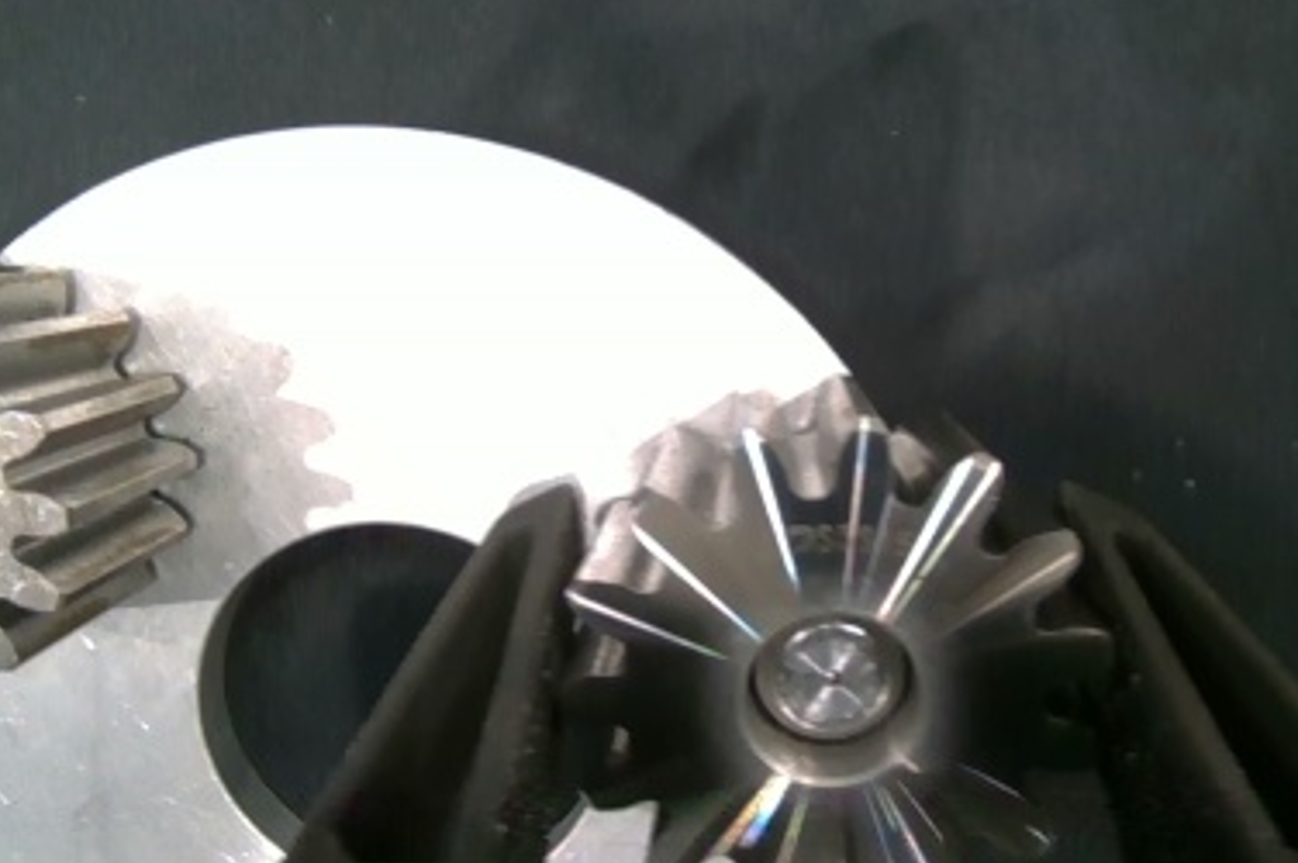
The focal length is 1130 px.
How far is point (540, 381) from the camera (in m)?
0.122
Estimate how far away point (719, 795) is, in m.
0.101
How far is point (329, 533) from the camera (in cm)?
13.8
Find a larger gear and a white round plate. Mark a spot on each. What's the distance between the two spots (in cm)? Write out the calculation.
Larger gear: at (837, 695), depth ≈ 9.8 cm
White round plate: at (453, 295), depth ≈ 11.9 cm
Offset across the image ≈ 5.6 cm
Depth offset = 11.9 - 9.8 = 2.1 cm
Straight-line distance = sqrt(offset across the image^2 + depth offset^2) = sqrt(5.6^2 + 2.1^2) = 6.0 cm
